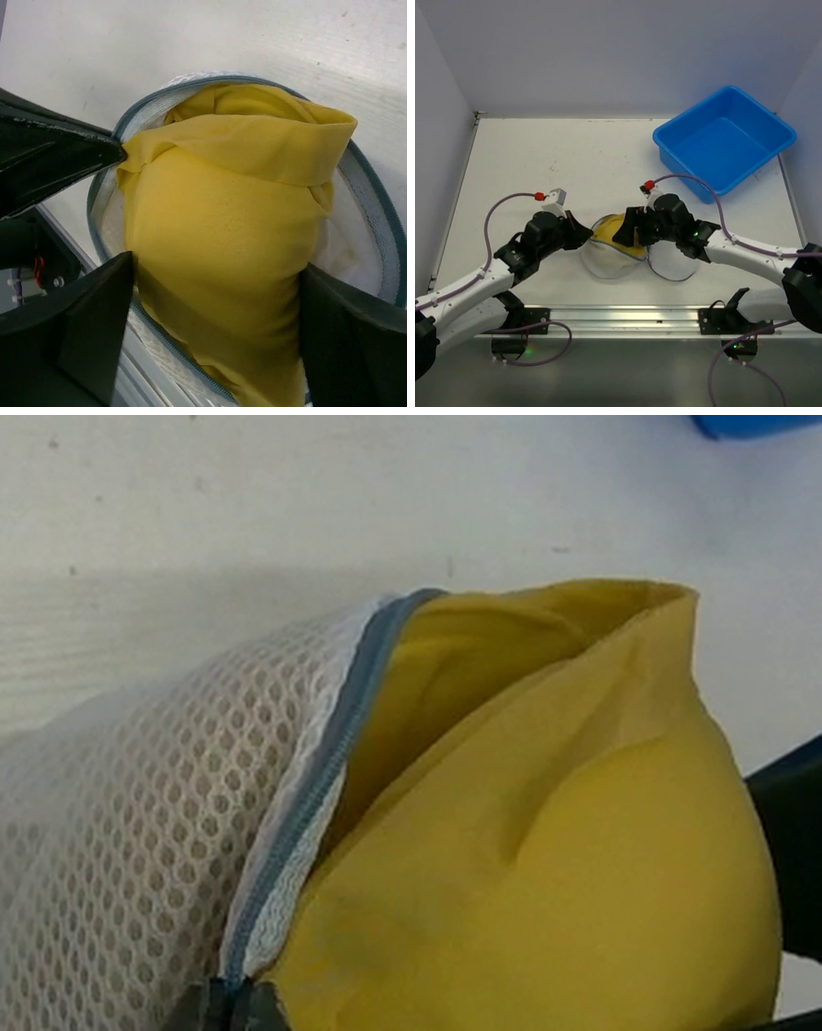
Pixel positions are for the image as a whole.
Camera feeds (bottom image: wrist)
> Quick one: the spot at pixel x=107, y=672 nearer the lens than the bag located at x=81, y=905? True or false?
false
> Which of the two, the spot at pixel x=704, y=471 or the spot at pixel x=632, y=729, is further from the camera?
the spot at pixel x=704, y=471
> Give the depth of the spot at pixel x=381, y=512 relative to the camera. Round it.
about 32 cm
